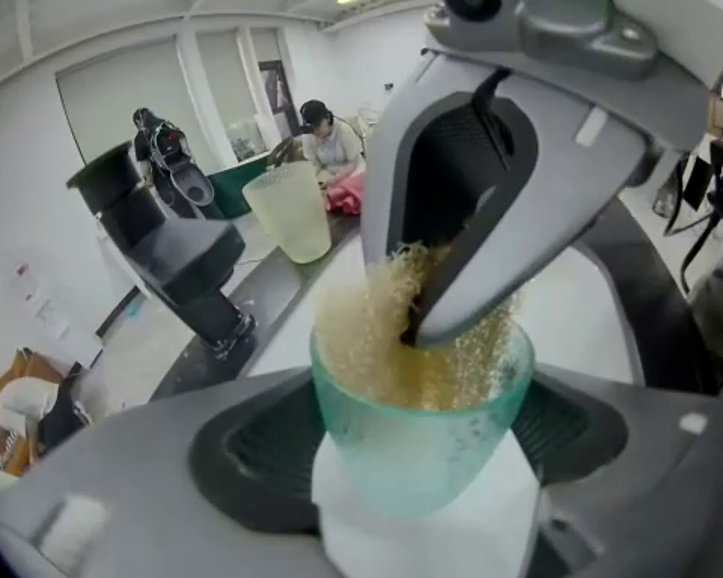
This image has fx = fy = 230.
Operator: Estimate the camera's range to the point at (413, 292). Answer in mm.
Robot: 91 mm
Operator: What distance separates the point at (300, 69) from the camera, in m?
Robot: 3.043 m
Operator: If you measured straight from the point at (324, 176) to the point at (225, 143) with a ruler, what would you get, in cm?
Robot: 213.4 cm
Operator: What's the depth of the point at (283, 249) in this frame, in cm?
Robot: 25.1 cm
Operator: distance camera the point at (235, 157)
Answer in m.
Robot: 2.838 m
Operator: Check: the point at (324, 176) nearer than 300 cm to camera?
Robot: Yep
